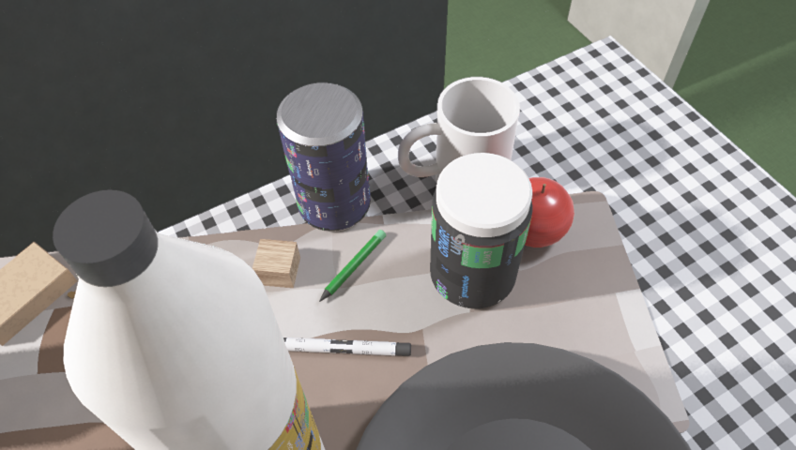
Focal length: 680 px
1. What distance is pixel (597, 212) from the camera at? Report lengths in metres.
around 0.607 m
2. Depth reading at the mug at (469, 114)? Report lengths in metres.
around 0.611 m
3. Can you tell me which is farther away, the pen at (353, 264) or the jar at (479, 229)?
the pen
